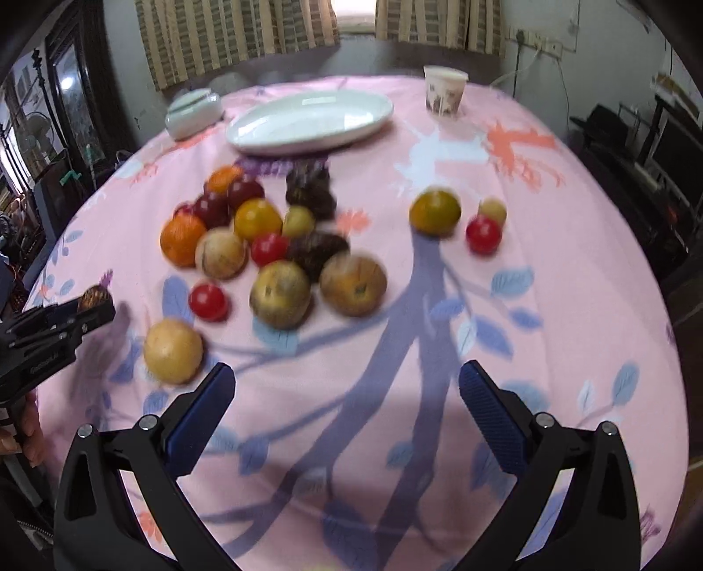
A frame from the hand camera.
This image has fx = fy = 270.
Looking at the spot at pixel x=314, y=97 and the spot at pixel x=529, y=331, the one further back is the spot at pixel x=314, y=97.
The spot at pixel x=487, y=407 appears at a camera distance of 8 cm.
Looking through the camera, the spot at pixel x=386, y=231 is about 22 cm away.
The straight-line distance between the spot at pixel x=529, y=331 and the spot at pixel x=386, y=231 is 14 cm.
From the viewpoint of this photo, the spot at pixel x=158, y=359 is 14 cm away.
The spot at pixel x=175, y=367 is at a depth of 14 cm.
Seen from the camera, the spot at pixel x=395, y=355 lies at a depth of 16 cm.
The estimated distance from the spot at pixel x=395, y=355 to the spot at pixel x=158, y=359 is 15 cm.
